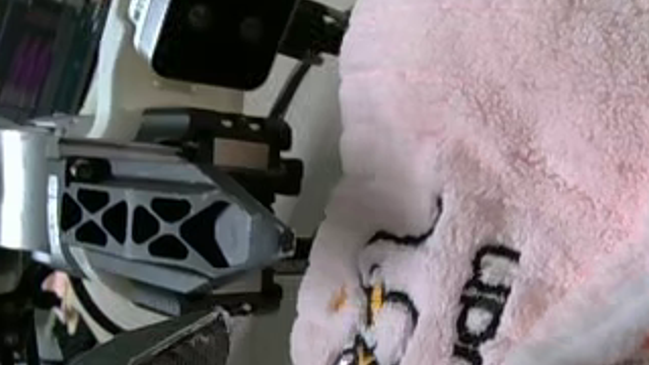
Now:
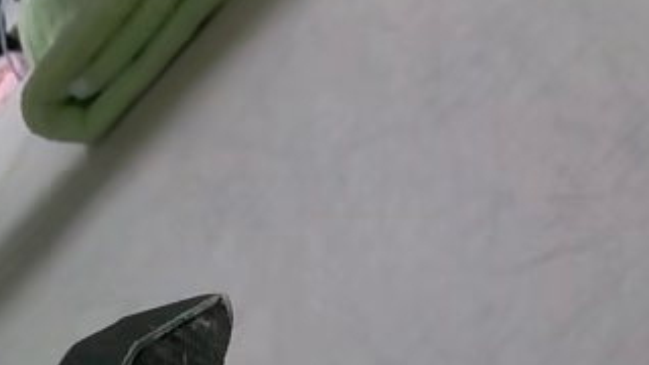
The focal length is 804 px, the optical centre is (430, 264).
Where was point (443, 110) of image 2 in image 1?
hidden
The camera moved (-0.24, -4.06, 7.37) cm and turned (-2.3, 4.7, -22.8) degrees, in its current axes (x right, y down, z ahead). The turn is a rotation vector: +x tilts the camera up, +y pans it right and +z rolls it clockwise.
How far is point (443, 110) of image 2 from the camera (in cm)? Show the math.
Same point in image 1: hidden, so can't triangulate
Estimated depth ~ 20.1 cm
